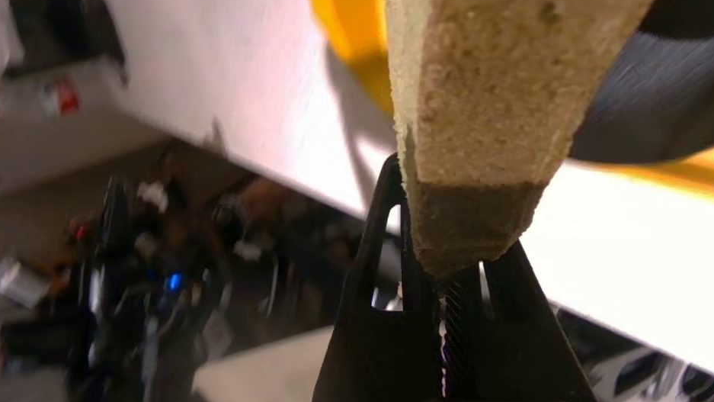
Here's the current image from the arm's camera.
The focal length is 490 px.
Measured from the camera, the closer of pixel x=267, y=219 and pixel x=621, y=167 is pixel x=621, y=167.
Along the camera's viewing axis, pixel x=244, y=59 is 46.3 centimetres out.
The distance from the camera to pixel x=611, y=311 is 25.8 centimetres.
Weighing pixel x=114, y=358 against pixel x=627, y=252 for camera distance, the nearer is pixel x=627, y=252.
